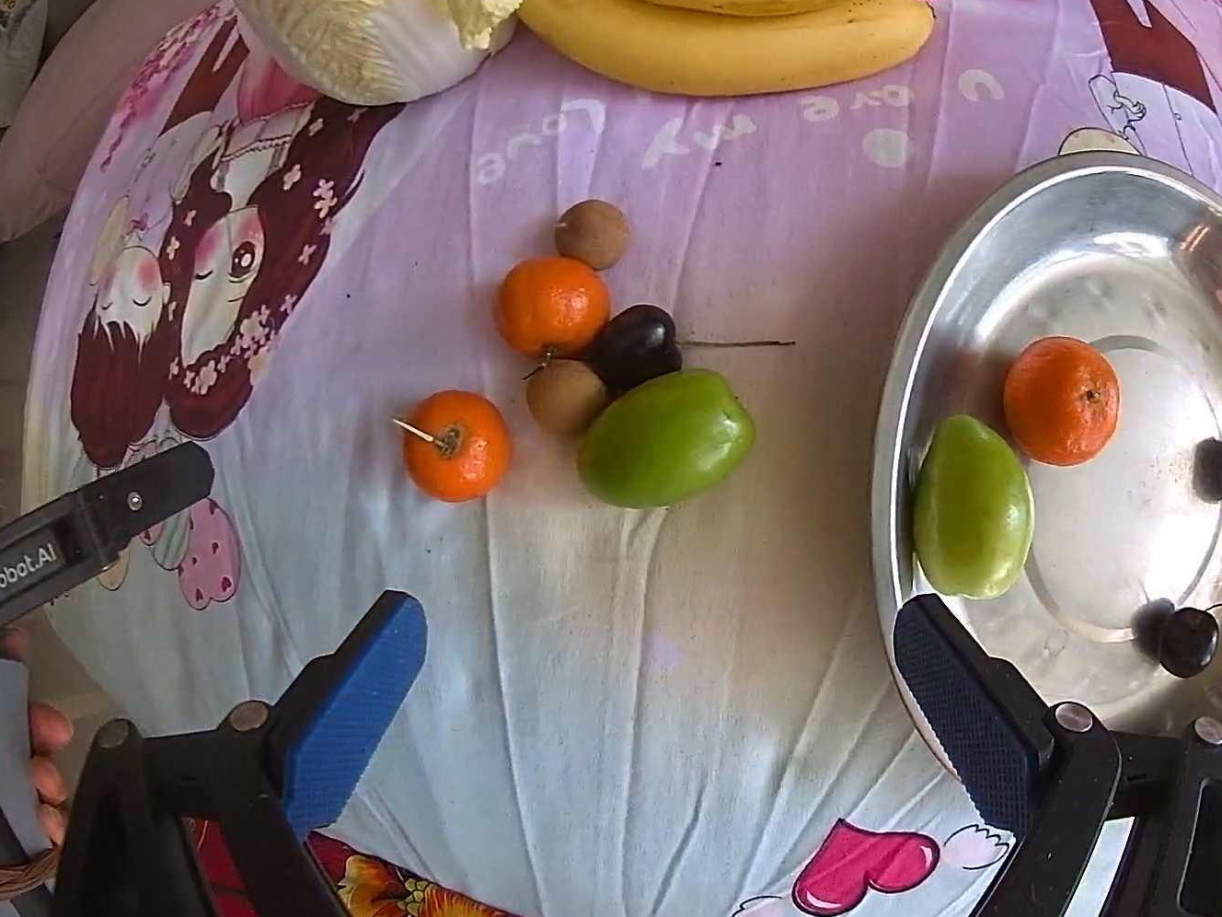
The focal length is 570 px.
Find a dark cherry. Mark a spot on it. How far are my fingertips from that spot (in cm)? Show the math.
Where the fingertips would meet: at (659, 584), depth: about 12.9 cm
Dark cherry: at (637, 348), depth: about 17.1 cm
Ahead = object depth - fingertip depth = 17.1 - 12.9 = 4.2 cm
Right of the fingertips: about -0.6 cm
Down from the fingertips: about -6.1 cm
Straight-line distance = sqrt(ahead^2 + right^2 + down^2) = sqrt(4.2^2 + (-0.6)^2 + (-6.1)^2) = 7.4 cm
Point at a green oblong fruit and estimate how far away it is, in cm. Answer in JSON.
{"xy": [974, 502], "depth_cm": 13.6}
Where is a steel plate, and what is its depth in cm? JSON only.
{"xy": [1117, 252], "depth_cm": 15.4}
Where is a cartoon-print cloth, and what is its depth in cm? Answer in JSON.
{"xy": [652, 738], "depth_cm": 17.3}
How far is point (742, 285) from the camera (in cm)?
18.2
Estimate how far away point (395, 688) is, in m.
0.088
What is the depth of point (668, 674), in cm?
17.5
